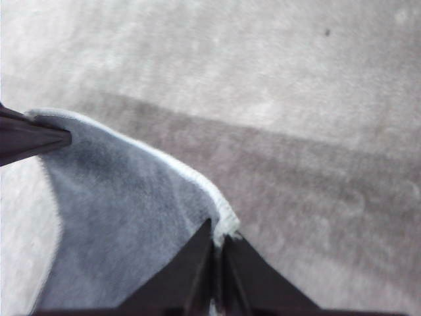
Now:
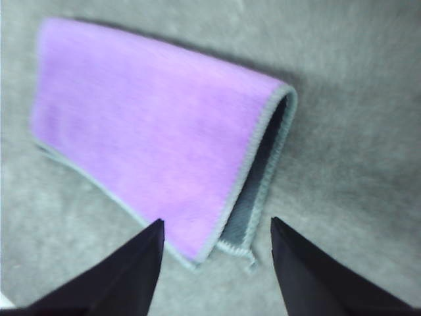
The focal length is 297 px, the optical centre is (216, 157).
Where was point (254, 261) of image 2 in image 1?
out of view
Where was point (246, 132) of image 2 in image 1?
out of view
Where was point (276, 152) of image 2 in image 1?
out of view
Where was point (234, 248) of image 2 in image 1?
out of view
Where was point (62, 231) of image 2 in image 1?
out of view
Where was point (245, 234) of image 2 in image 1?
out of view
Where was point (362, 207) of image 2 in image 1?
out of view
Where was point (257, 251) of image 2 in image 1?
out of view
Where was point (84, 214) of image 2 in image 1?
out of view
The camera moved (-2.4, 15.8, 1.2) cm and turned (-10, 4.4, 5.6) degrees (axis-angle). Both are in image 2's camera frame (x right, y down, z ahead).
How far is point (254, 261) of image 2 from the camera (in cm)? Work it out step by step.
Same point in image 1: out of view, so can't triangulate
Depth ≈ 17.9 cm
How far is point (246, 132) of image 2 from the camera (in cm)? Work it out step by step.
Same point in image 1: out of view, so can't triangulate
Depth ≈ 16.6 cm
